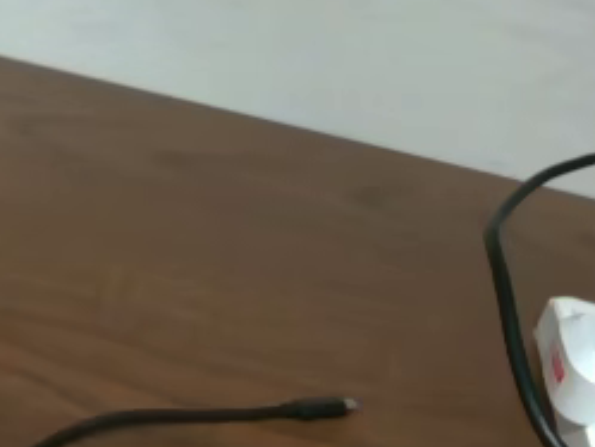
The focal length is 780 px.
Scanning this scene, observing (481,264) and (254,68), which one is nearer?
(481,264)

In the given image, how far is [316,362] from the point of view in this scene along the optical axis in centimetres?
37.2

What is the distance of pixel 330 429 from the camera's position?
33.5cm

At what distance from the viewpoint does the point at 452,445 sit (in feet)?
1.11

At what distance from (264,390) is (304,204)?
0.599 ft

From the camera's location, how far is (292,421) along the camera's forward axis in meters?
0.34

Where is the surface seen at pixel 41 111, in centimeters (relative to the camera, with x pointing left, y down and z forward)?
(18.0, -7.9, 55.4)

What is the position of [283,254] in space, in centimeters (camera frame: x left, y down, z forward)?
(0.8, 1.8, 45.0)

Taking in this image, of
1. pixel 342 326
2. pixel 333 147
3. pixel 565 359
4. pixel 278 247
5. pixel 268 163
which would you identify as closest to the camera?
pixel 565 359

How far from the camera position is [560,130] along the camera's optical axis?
601 mm

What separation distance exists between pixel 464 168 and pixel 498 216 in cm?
7.8

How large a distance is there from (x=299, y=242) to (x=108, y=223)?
11.1 cm

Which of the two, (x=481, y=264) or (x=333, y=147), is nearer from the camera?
(x=481, y=264)

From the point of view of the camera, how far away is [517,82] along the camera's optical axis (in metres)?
0.59

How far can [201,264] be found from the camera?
42.8 centimetres

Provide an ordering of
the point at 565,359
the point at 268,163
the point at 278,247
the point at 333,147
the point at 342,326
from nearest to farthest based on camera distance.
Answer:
the point at 565,359
the point at 342,326
the point at 278,247
the point at 268,163
the point at 333,147

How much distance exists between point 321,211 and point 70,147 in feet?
0.56

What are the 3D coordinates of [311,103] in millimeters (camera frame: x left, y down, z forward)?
(-12, -95, 620)

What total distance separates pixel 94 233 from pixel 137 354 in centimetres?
10.4

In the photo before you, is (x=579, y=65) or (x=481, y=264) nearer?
(x=481, y=264)

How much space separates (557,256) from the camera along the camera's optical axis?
20.51 inches

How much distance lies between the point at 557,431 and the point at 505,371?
4.4 cm

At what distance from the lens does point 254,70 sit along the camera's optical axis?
0.61m
